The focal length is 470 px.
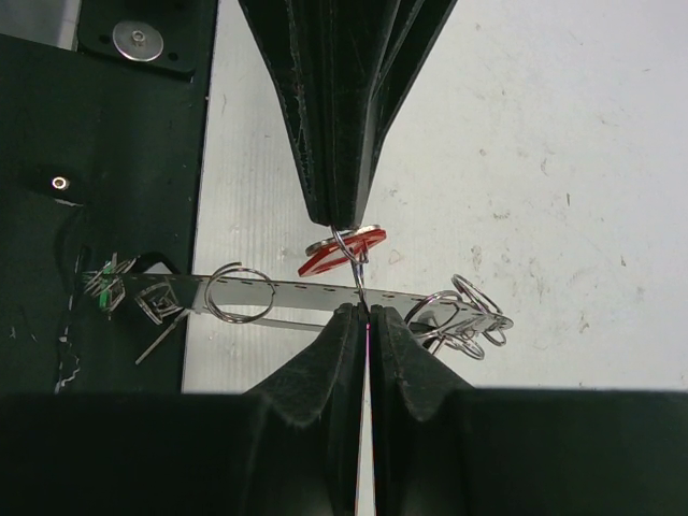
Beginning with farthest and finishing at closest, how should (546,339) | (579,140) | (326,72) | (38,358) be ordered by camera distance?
(579,140) > (546,339) > (38,358) > (326,72)

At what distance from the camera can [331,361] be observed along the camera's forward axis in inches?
3.79

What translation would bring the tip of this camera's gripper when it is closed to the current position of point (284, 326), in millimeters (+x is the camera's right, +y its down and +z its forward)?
(-47, 28, 168)

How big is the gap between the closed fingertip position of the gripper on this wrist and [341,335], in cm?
3.8

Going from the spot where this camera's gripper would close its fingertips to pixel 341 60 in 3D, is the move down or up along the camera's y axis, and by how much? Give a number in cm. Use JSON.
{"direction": "up", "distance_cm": 5.9}

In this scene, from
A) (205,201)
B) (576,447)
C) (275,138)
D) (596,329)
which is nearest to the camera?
(576,447)

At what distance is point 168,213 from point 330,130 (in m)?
0.221

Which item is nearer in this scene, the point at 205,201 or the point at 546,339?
the point at 205,201

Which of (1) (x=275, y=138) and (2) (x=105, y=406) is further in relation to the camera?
(1) (x=275, y=138)

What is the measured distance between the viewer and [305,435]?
0.053m

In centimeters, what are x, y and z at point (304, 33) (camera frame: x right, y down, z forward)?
(-0.8, -4.5, 9.5)

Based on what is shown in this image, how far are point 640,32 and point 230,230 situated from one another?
0.587m

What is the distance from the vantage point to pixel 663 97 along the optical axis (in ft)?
1.841

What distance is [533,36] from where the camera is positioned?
1.582 ft

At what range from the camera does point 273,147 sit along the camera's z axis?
0.341 metres

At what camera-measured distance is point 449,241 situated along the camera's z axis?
385 mm

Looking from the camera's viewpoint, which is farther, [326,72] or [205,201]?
[205,201]

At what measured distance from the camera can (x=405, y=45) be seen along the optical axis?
126mm

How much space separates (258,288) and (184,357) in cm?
14.5

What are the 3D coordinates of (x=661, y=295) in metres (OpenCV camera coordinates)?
(0.346, 0.040, 0.482)

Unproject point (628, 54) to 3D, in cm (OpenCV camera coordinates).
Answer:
(35.1, -25.2, 54.7)

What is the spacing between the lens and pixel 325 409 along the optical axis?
0.233 ft

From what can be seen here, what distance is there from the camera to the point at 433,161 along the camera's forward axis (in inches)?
15.57

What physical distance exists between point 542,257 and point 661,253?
18.6 centimetres

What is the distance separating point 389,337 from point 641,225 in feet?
1.633

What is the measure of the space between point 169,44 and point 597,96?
0.446 metres

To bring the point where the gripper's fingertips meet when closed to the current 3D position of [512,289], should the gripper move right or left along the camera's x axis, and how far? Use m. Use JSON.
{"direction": "right", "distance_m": 0.141}
